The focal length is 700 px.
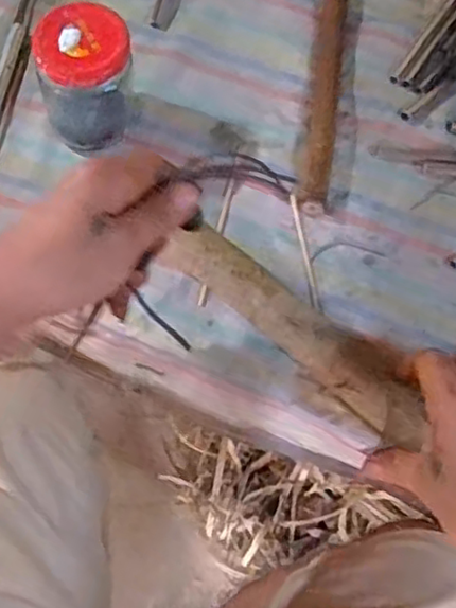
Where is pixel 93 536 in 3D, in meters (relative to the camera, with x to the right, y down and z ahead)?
(-0.101, 0.173, 0.519)

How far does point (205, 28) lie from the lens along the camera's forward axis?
572 millimetres

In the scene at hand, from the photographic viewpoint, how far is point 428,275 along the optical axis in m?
0.52

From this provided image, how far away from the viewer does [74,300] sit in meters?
0.35

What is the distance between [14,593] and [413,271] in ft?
1.17

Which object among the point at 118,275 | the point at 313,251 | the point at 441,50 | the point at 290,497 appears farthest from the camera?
the point at 290,497

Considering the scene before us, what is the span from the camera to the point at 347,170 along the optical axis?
1.761 ft

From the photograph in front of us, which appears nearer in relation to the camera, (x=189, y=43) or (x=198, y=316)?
(x=198, y=316)

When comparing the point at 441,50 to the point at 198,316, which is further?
the point at 441,50

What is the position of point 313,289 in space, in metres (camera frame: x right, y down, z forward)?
(0.059, -0.011, 0.504)

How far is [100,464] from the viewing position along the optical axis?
982mm

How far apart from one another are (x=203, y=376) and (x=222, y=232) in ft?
0.35

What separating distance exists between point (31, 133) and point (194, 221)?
0.21 metres

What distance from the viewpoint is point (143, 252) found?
0.36 m

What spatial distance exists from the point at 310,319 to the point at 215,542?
55.0 cm

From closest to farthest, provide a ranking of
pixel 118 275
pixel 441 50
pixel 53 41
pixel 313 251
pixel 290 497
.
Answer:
pixel 118 275 < pixel 53 41 < pixel 313 251 < pixel 441 50 < pixel 290 497

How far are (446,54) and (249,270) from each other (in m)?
0.25

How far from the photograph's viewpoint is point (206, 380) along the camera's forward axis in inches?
19.53

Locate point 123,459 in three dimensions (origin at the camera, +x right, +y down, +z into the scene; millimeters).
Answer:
(-150, 220, 989)

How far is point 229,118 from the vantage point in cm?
54.4

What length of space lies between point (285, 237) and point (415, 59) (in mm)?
188

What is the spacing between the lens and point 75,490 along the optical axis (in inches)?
20.84
